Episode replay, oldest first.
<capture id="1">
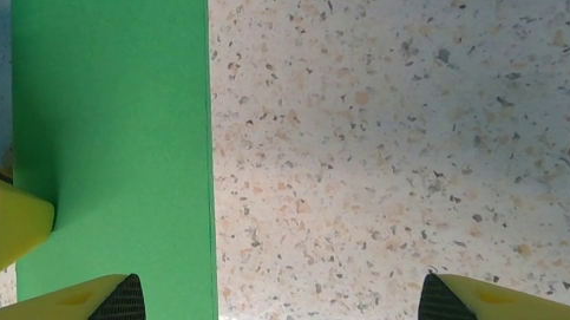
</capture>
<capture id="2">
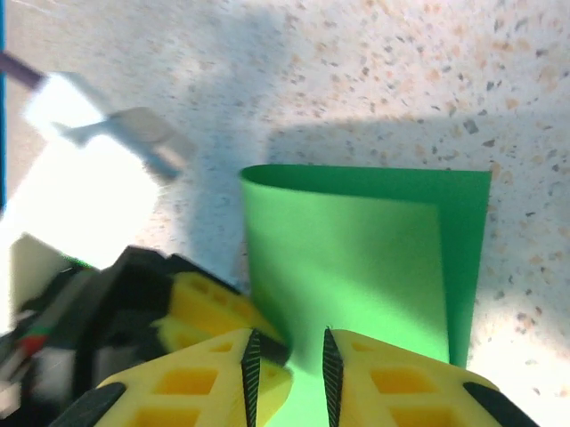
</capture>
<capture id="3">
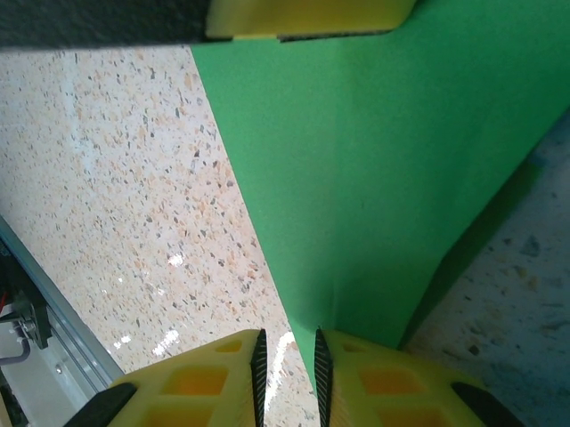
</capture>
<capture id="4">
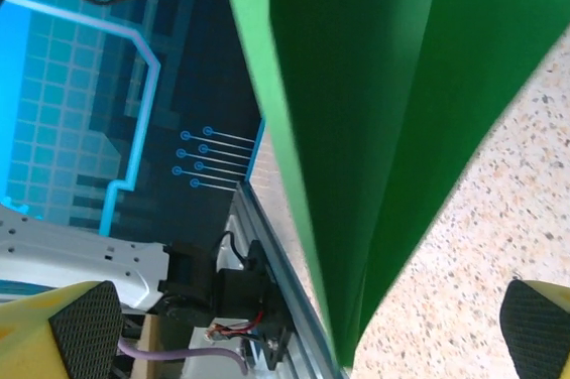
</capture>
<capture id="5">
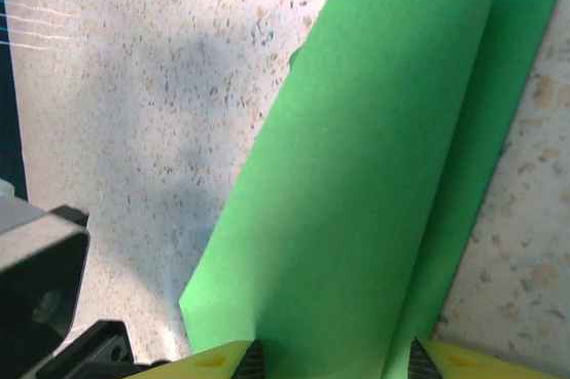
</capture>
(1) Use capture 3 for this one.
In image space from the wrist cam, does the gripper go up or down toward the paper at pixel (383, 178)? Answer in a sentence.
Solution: In image space, the end effector points at the paper at pixel (383, 178) after moving up.
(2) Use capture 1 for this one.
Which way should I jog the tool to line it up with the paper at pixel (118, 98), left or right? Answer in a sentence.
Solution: The lateral correction needed for the paper at pixel (118, 98) is to the left.
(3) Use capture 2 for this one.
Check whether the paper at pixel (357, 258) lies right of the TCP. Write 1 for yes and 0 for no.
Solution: 1
